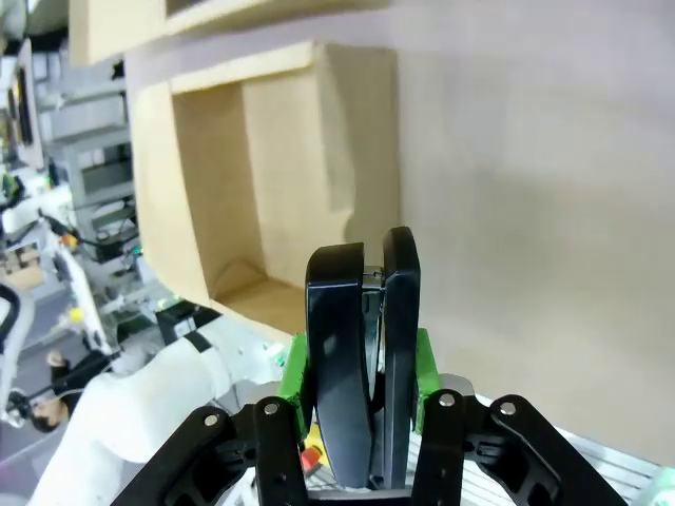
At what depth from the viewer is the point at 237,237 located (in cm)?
41.2

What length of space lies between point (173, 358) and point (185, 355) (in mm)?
19

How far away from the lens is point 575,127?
0.20 m

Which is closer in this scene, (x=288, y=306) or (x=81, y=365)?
(x=288, y=306)

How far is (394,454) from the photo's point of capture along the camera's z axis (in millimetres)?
132

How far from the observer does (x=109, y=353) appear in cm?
188.5

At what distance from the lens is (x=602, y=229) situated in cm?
21.0

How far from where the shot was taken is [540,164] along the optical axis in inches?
8.81

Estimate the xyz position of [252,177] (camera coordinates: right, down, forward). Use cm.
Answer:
(-9.3, -9.1, 40.7)

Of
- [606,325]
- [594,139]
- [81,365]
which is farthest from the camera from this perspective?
[81,365]

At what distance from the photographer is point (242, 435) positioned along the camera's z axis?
102 millimetres

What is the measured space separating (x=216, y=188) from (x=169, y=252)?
0.11 meters

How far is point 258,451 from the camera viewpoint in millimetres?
90

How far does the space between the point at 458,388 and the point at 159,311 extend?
2230 mm

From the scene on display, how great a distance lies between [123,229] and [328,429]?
227.9 centimetres

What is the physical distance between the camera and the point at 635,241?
19.7 centimetres

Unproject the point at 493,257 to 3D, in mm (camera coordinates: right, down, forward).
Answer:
(115, -2, 271)

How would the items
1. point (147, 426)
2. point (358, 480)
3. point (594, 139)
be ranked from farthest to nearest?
point (147, 426) → point (594, 139) → point (358, 480)

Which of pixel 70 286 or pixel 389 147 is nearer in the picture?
pixel 389 147

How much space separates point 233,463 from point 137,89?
24.06 inches

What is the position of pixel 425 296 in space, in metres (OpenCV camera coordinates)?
(0.075, 0.031, 0.324)

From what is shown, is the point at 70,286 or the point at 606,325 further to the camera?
the point at 70,286

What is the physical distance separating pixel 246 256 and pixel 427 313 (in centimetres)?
21.3
